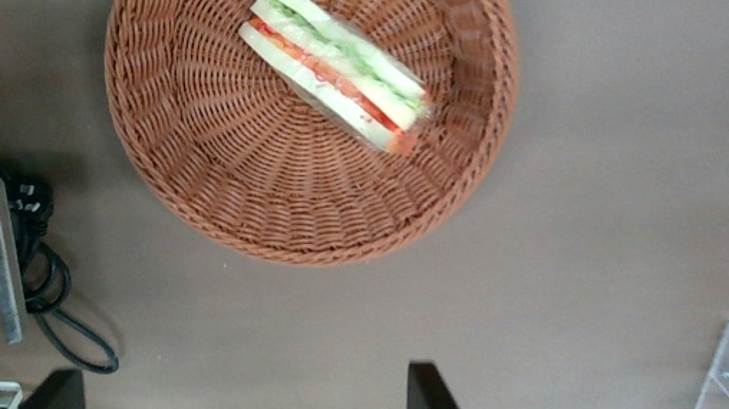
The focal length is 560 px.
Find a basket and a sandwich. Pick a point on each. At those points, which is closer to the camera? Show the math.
Basket: at (203, 145), depth ≈ 46.1 cm
Sandwich: at (336, 68), depth ≈ 35.0 cm
Comparison: 35.0 < 46.1
Closer: sandwich
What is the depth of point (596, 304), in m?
0.54
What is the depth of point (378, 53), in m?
0.34
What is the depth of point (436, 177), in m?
0.45
